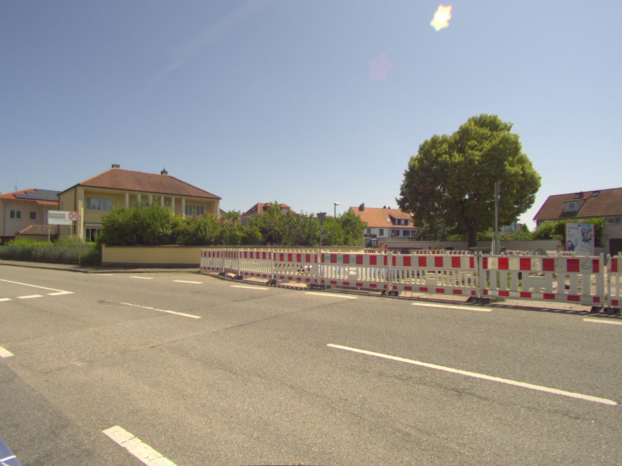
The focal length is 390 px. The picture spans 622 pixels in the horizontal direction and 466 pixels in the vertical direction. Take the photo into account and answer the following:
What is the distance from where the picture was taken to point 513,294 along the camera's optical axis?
8579mm

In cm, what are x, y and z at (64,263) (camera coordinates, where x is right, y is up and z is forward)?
(-1627, -199, 2452)

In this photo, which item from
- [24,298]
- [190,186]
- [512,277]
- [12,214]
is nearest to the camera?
[24,298]

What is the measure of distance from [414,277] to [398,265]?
18.1ft

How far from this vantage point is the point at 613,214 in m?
56.0

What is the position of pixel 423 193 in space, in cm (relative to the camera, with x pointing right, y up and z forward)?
(1088, 374, 3843)

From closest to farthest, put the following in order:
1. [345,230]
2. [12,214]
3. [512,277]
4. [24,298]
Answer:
[24,298], [512,277], [345,230], [12,214]

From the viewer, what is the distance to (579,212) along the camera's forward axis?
60.4m

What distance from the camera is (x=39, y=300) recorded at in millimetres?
9190

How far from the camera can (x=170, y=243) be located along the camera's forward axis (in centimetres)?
2154

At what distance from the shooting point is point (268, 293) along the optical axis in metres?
10.4

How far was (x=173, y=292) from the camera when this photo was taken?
419 inches

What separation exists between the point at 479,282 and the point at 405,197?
28548 millimetres

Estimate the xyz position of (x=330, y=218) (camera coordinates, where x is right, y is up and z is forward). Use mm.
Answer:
(1337, 1008, 27633)

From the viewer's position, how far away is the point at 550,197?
67.2 meters

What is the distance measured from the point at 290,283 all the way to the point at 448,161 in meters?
24.9

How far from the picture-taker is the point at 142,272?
1780 cm

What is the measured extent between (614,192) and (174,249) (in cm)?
6446

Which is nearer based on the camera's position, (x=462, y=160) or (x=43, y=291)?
(x=43, y=291)

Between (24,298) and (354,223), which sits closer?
(24,298)

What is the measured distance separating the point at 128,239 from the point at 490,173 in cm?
2706

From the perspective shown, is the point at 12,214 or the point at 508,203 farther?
the point at 12,214

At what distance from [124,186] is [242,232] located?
23.8 m
